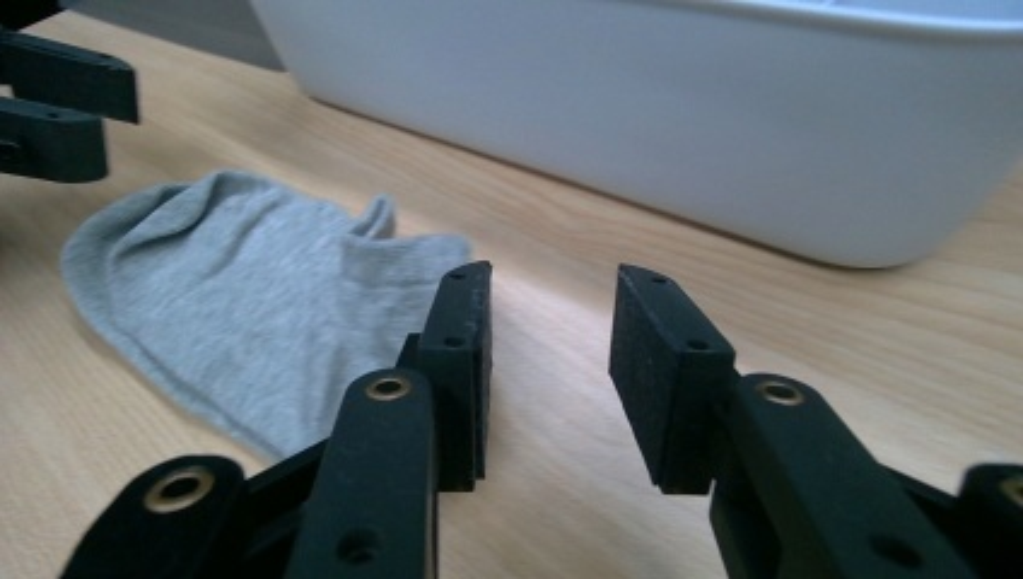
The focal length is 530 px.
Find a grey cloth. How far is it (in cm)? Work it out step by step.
Location: (254, 295)
Opposite edges: (172, 396), (303, 196)
Size in the image = sqrt((303 - 172)^2 + (396 - 196)^2) = 239 px
Physical size ≈ 8.4 cm
Distance from the camera = focal length * physical size / size in the image = 530 * 8.4 / 239 = 18.6 cm
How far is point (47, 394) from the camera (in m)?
0.174
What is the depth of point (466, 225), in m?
0.198
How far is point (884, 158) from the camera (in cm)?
12.8
